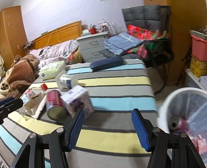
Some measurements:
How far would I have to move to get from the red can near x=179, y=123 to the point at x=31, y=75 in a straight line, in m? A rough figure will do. 0.94 metres
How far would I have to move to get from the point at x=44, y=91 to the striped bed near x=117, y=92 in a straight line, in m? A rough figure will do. 0.28 metres
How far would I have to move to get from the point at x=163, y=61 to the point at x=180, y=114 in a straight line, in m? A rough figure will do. 0.54 metres
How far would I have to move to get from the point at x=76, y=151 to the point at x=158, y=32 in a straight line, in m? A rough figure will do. 0.77 metres
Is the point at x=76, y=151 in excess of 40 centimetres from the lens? no
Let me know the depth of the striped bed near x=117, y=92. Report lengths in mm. 282 millimetres
